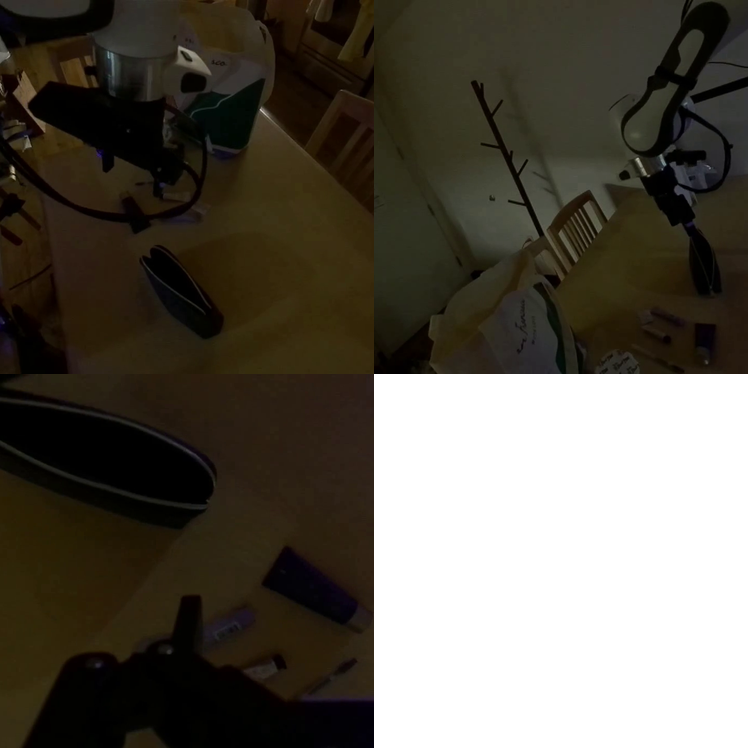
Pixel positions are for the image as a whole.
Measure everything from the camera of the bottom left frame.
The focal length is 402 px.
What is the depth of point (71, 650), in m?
0.403
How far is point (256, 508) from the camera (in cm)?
39.7
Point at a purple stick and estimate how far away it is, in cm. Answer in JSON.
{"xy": [228, 629], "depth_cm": 41.1}
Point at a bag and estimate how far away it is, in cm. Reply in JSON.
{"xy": [77, 486], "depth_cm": 26.8}
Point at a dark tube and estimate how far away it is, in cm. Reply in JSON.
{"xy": [309, 585], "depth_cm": 41.5}
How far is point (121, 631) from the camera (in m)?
0.405
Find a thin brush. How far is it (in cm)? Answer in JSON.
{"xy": [331, 675], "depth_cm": 45.1}
